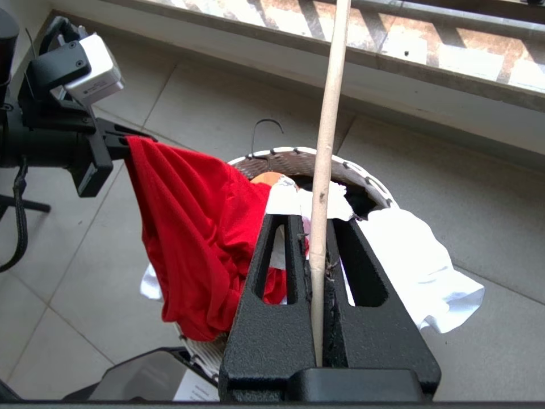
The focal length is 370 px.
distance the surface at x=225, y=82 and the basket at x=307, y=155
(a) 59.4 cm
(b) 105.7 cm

a

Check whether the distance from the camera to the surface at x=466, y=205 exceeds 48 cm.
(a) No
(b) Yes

b

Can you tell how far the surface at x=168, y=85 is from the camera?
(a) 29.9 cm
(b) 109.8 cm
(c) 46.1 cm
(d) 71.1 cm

b

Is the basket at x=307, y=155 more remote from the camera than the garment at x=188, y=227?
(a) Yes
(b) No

a

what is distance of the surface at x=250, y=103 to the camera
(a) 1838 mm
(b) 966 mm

b

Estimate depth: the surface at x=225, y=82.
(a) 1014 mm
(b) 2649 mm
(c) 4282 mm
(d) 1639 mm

a

